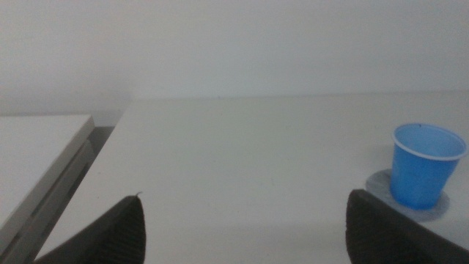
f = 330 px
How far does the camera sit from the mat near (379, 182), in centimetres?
around 40.6 centimetres

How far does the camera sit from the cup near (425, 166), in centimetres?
around 32.2 centimetres

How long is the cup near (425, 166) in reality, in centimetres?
around 9.2 centimetres

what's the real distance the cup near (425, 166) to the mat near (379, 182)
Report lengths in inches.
around 3.5 inches

